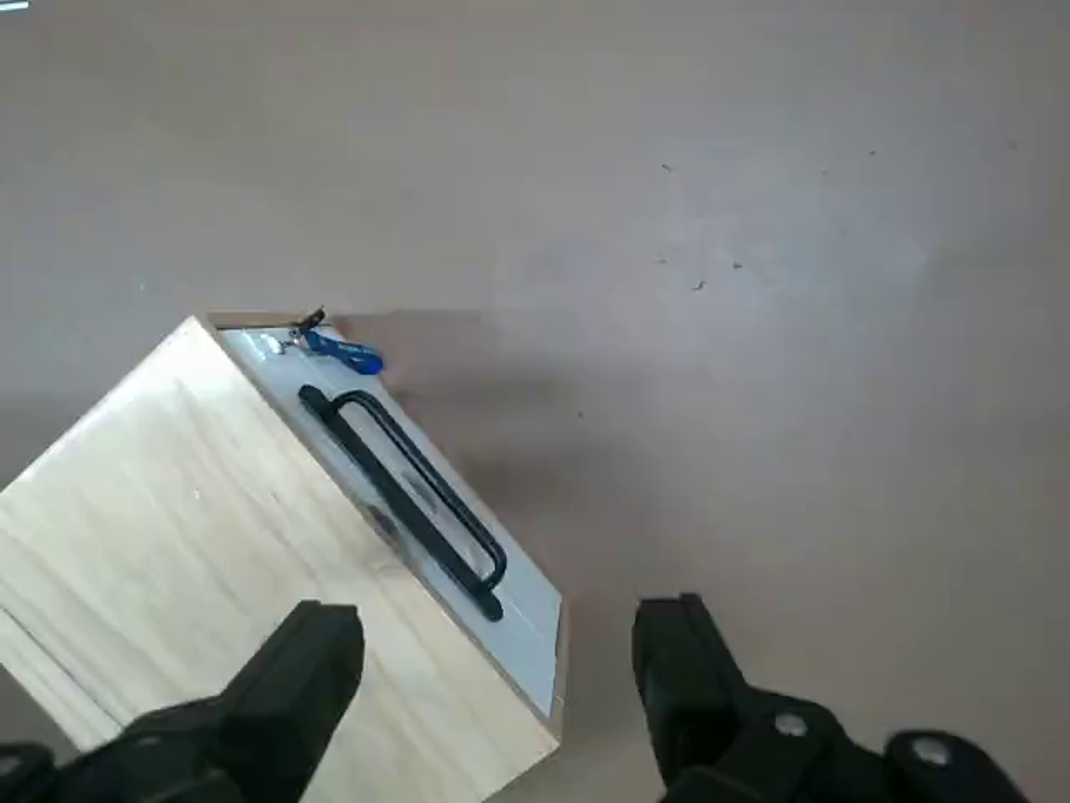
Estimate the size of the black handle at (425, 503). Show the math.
Physical span: about 16.6 cm
Endpoints: (336, 397), (495, 586)
Span in pixels = sqrt((495 - 336)^2 + (586 - 397)^2) = 247 px
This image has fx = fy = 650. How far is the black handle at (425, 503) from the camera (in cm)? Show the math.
Distance from the camera = focal length * physical span / span in pixels = 650 * 16.6 / 247 = 43.7 cm
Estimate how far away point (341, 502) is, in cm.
38.4
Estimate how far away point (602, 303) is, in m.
0.562
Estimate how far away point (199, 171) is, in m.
0.572
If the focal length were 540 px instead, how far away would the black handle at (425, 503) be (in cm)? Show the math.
Distance from the camera = focal length * physical span / span in pixels = 540 * 16.6 / 247 = 36.3 cm
